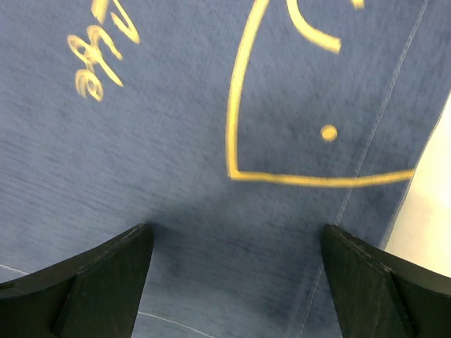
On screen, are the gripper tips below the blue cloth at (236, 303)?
No.
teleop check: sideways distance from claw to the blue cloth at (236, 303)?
Laterally, the blue cloth lies away from the gripper tips by 0.1 centimeters to the right.
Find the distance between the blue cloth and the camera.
The camera's distance to the blue cloth comes out to 15.6 centimeters.
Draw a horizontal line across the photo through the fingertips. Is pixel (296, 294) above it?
No.
